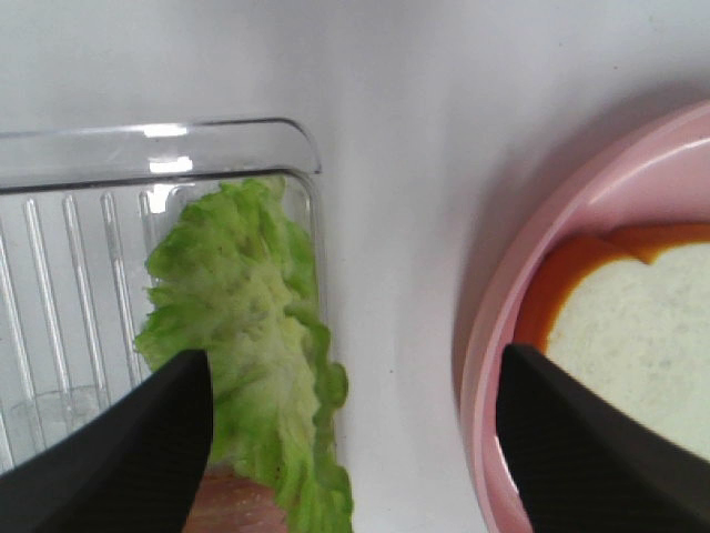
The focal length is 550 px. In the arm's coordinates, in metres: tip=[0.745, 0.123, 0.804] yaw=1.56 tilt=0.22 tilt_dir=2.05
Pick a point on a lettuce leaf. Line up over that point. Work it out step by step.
Lettuce leaf: at (235, 294)
Spot straight below the gripper: (352, 386)
Gap right in the image ~ -0.025 m
Gap up in the image ~ 0.001 m
Image right, in the arm's axes = (cos(yaw), sin(yaw)) = (cos(1.56), sin(1.56)) = (0.011, 1.000)
Image up, in the arm's axes = (-sin(yaw), cos(yaw)) = (-1.000, 0.011)
Move = gap right * image right + gap up * image up = -0.025 * (0.011, 1.000) + 0.001 * (-1.000, 0.011) = (-0.001, -0.025) m
Target = tip + move = (0.745, 0.123) + (-0.001, -0.025) = (0.744, 0.098) m
Distance to move = sqrt((-0.001)**2 + (-0.025)**2) = 0.025 m
Already lined up (within 0.02 m)? 0.025 >= 0.02, so no
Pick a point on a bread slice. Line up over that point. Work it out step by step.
Bread slice: at (615, 305)
Spot straight below the gripper: (352, 386)
Gap right in the image ~ 0.099 m
Gap up in the image ~ -0.005 m (as if seen from straight overhead; perspective puts the point's pixel above the landing spot)
Image right, in the arm's axes = (cos(yaw), sin(yaw)) = (cos(1.56), sin(1.56)) = (0.011, 1.000)
Image up, in the arm's axes = (-sin(yaw), cos(yaw)) = (-1.000, 0.011)
Move = gap right * image right + gap up * image up = 0.099 * (0.011, 1.000) + (-0.005) * (-1.000, 0.011) = (0.006, 0.099) m
Target = tip + move = (0.745, 0.123) + (0.006, 0.099) = (0.751, 0.222) m
Distance to move = sqrt(0.006**2 + 0.099**2) = 0.099 m
Already lined up (within 0.02 m)? 0.099 >= 0.02, so no
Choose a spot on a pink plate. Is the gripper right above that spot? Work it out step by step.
Pink plate: at (651, 177)
Spot straight below the gripper: (352, 386)
Gap right in the image ~ 0.121 m
Gap up in the image ~ 0.036 m
Image right, in the arm's axes = (cos(yaw), sin(yaw)) = (cos(1.56), sin(1.56)) = (0.011, 1.000)
Image up, in the arm's axes = (-sin(yaw), cos(yaw)) = (-1.000, 0.011)
Move = gap right * image right + gap up * image up = 0.121 * (0.011, 1.000) + 0.036 * (-1.000, 0.011) = (-0.035, 0.121) m
Target = tip + move = (0.745, 0.123) + (-0.035, 0.121) = (0.710, 0.244) m
Distance to move = sqrt((-0.035)**2 + 0.121**2) = 0.126 m
Lined up (within 0.02 m)? 0.126 >= 0.02, so no
